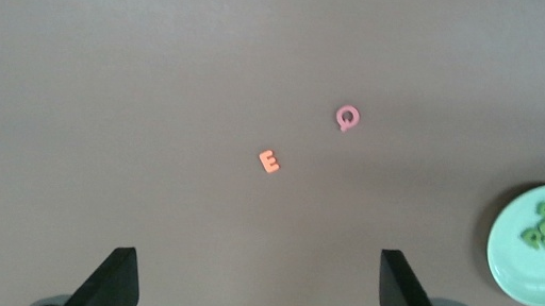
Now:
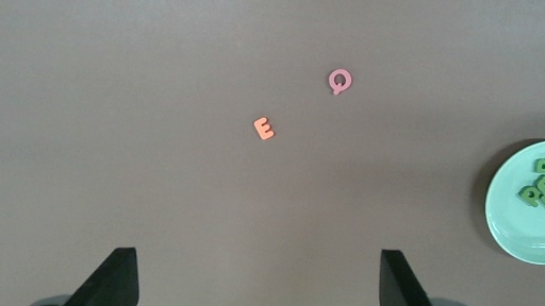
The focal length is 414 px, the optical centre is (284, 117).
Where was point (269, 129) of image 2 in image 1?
[275, 162]
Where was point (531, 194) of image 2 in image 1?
[533, 237]
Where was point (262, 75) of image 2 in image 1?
[270, 109]
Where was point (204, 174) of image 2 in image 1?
[208, 204]
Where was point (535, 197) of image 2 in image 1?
[537, 239]
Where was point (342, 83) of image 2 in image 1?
[349, 120]
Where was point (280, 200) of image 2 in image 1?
[282, 232]
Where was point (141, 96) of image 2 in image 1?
[146, 124]
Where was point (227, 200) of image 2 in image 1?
[229, 230]
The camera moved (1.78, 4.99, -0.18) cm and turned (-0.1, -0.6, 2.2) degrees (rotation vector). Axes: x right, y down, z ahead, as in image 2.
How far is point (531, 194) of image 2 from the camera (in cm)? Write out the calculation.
Same point in image 1: (533, 237)
Lens distortion: small
Corrected for the turn = (533, 237) rotated by (0.1, 0.6, -2.2) degrees = (543, 227)
Parallax in y = 227 − 194 = 33 px
Pixels from centre = 227 − 117 = 110 px
Depth = (focal length × move down − pixels from centre × move ahead) / parallax = (414 × 4.99 − 110 × (-0.18)) / 33 = (2065.86 − (-19.8)) / 33 = 2085.66 / 33 = 63.2 cm
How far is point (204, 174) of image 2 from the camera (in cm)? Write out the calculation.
Same point in image 1: (208, 204)
Lens distortion: small
Corrected for the turn = (208, 204) rotated by (0.1, 0.6, -2.2) degrees = (216, 206)
Parallax in y = 206 − 174 = 32 px
Pixels from centre = 206 − 117 = 89 px
Depth = (focal length × move down − pixels from centre × move ahead) / parallax = (414 × 4.99 − 89 × (-0.18)) / 32 = (2065.86 − (-16.02)) / 32 = 2081.88 / 32 = 65.1 cm
